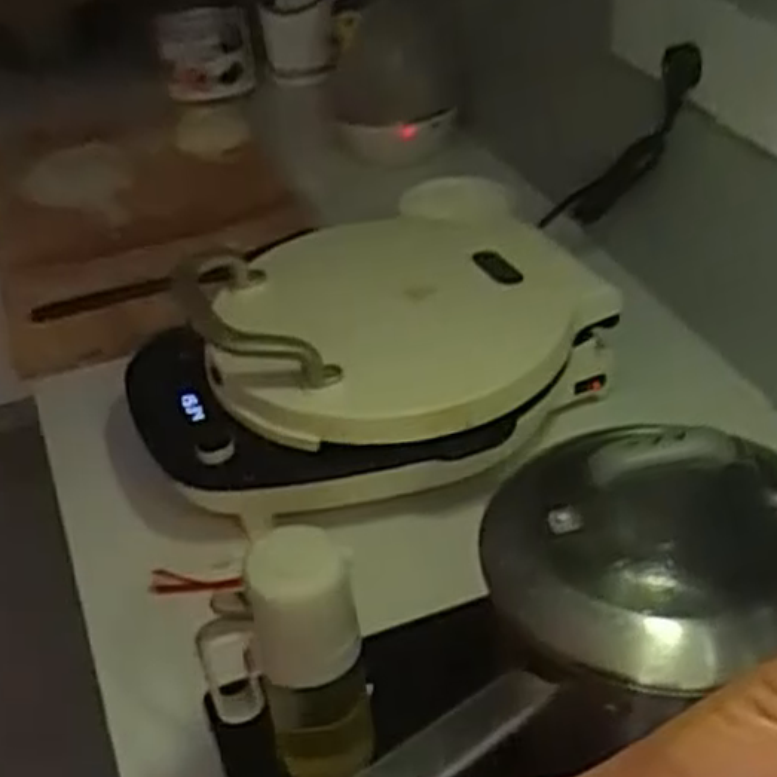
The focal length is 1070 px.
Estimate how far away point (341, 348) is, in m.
0.821
